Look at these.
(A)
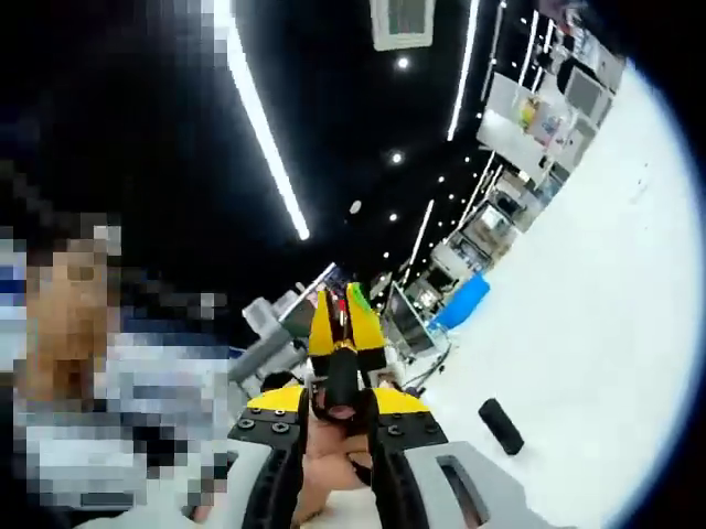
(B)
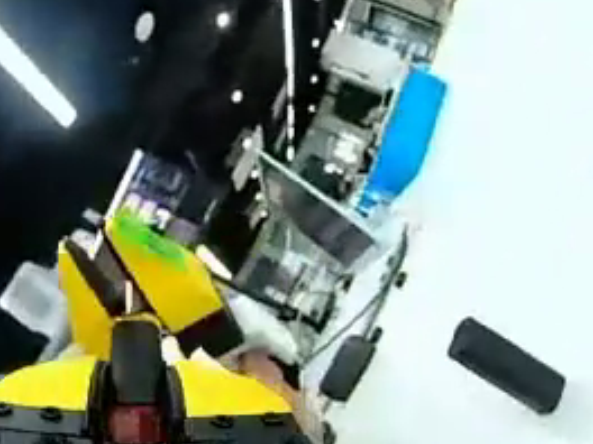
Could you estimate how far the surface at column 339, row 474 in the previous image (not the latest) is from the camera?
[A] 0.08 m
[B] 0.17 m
B
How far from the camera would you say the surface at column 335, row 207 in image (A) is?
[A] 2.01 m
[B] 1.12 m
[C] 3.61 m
C
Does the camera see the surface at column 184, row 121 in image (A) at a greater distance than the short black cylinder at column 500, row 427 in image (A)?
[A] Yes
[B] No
A
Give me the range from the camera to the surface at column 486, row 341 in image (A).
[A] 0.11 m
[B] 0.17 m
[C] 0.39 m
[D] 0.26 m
C
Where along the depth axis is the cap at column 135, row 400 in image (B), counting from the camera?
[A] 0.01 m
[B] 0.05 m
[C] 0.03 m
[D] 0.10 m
D
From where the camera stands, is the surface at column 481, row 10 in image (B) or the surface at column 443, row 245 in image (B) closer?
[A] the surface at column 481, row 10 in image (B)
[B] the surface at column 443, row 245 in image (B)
B
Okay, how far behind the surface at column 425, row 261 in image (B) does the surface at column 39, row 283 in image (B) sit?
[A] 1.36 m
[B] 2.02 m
B
